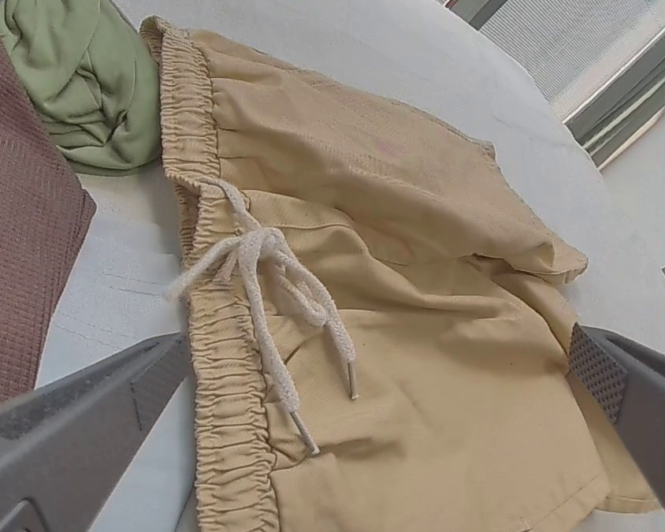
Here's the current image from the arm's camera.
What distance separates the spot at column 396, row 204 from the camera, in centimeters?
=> 24.8
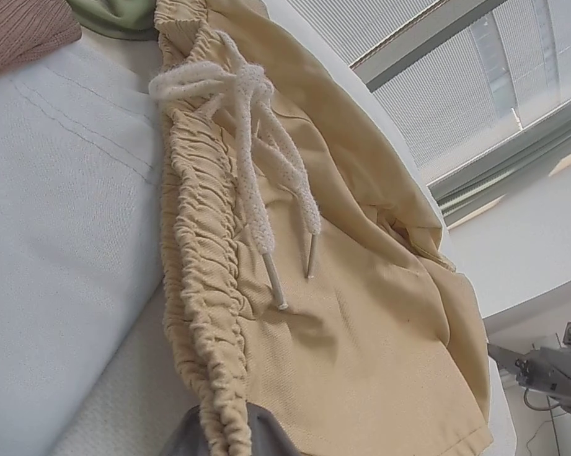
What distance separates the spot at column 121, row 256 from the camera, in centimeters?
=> 8.4
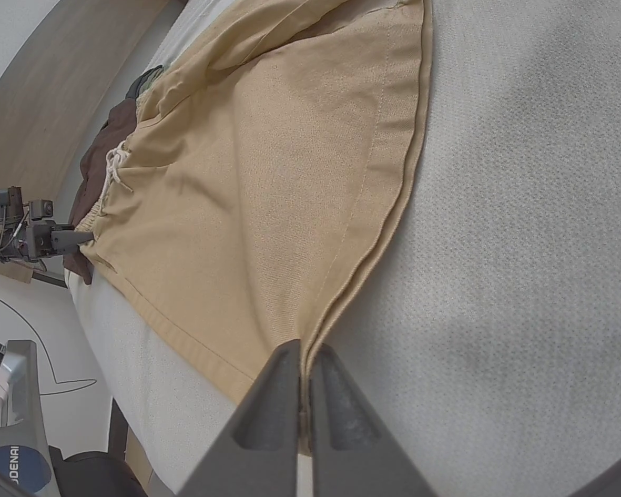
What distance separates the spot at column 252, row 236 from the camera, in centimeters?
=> 14.2
